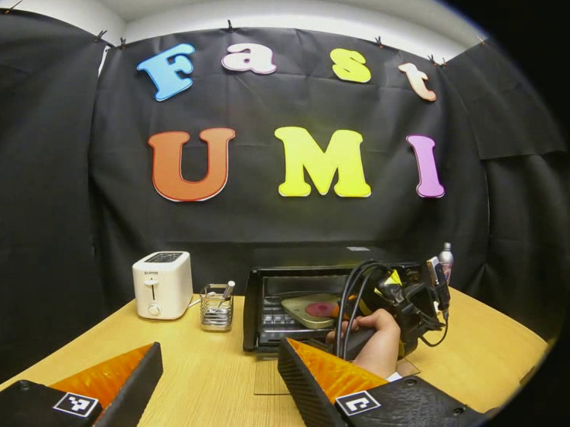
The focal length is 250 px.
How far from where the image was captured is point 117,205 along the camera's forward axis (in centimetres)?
70.6

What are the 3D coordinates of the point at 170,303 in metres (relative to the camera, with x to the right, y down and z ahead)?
(-0.247, 0.226, 0.469)

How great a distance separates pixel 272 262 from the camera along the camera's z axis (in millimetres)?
418

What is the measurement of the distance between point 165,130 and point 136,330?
743 millimetres

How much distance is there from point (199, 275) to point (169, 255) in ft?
0.62

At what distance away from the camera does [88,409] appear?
3.5cm

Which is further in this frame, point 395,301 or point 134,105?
point 134,105

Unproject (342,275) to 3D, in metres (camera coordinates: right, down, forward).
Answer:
(0.098, 0.111, 0.389)

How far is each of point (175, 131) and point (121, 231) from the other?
0.45m

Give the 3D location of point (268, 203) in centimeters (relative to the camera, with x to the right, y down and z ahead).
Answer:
(-5.2, -3.8, 81.2)

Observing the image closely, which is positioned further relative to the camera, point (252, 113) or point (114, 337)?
point (252, 113)

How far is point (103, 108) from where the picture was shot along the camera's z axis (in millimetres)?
684

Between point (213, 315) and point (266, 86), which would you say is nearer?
point (213, 315)

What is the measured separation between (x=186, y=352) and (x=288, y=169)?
0.69 metres

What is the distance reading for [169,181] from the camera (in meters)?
0.76

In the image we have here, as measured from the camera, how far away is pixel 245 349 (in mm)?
374

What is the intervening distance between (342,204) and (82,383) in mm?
858

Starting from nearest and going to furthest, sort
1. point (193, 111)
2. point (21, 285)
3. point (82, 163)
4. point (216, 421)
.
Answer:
1. point (216, 421)
2. point (21, 285)
3. point (82, 163)
4. point (193, 111)

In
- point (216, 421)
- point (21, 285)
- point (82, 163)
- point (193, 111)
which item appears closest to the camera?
point (216, 421)

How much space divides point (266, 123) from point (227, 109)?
0.15 meters

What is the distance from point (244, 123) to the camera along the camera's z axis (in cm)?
83.0

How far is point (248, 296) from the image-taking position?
1.211 feet

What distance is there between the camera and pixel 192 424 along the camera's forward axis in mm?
178
